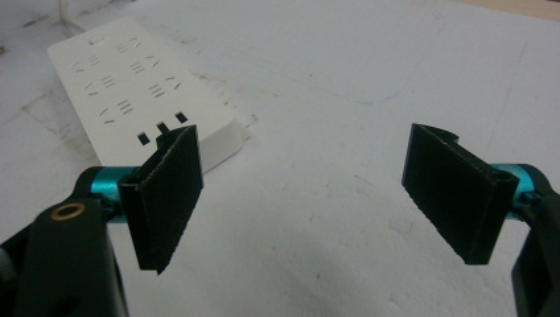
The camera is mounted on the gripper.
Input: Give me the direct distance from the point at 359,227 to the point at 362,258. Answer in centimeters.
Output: Approximately 1.8 centimeters
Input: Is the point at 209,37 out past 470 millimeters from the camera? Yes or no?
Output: No
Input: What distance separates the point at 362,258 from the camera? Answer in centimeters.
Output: Approximately 15.6 centimeters
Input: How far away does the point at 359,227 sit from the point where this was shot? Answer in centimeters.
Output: Approximately 16.7 centimeters
